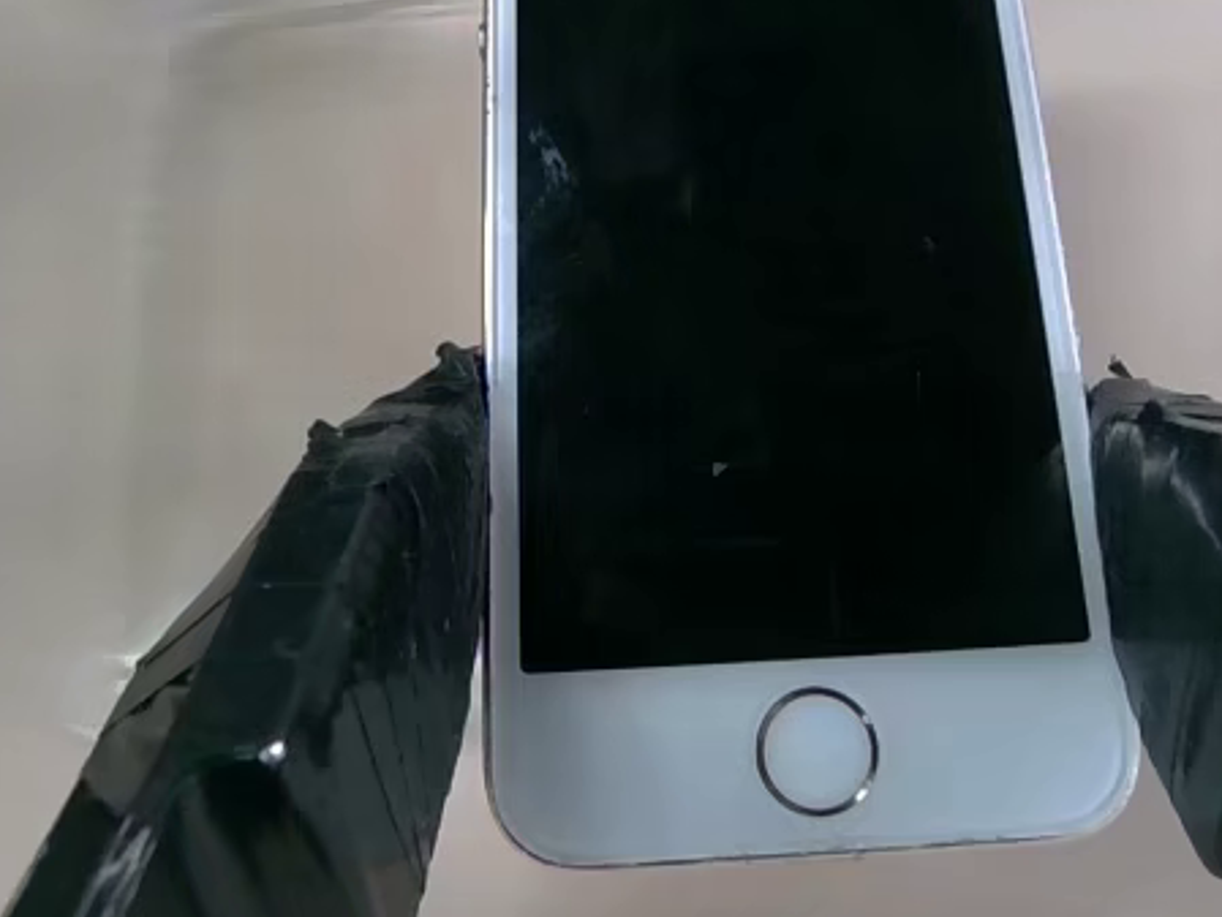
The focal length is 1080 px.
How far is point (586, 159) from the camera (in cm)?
10.4
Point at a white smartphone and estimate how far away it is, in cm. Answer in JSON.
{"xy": [804, 616], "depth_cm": 9.3}
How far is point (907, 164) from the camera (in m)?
0.10
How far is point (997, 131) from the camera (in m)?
0.10
